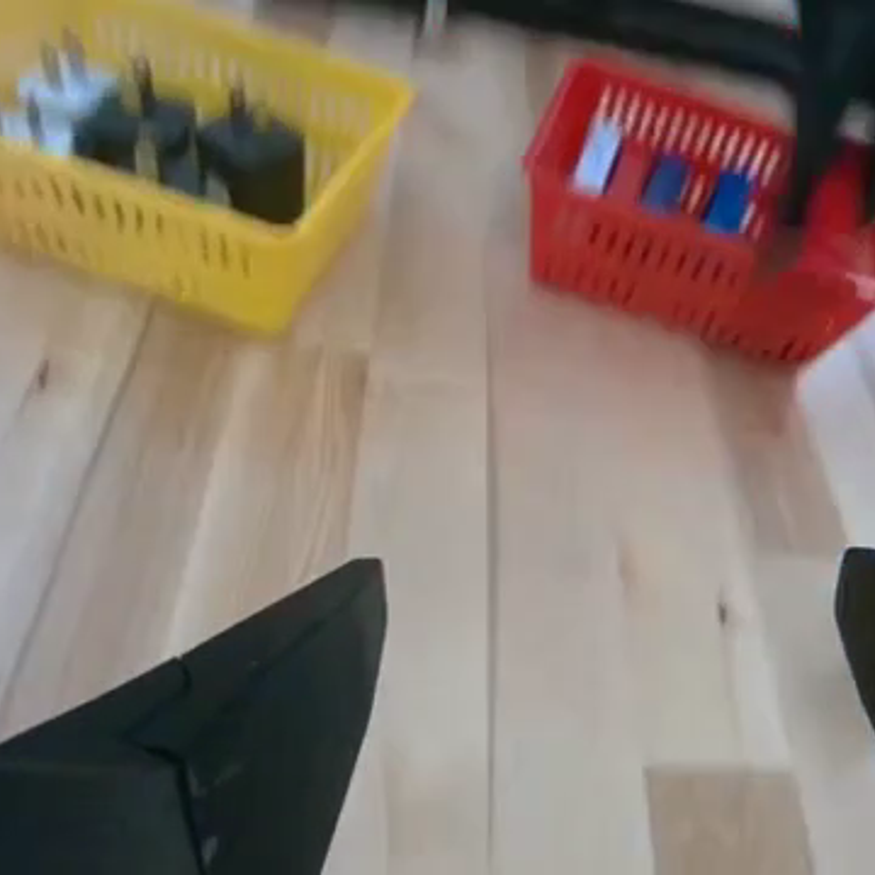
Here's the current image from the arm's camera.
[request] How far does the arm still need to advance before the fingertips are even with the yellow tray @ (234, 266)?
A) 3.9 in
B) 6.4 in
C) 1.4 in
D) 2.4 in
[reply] B
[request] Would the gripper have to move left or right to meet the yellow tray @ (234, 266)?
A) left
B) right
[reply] A
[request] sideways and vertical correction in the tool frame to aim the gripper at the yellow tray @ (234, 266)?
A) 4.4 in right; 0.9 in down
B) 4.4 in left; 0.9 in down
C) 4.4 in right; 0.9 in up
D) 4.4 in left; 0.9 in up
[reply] D
